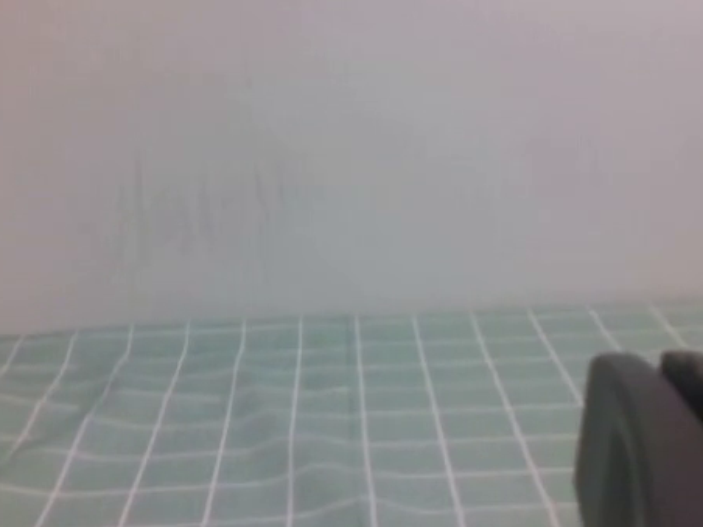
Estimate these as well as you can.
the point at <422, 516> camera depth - 503 millimetres
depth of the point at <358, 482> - 538 millimetres
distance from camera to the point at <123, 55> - 692 millimetres
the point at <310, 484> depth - 539 millimetres
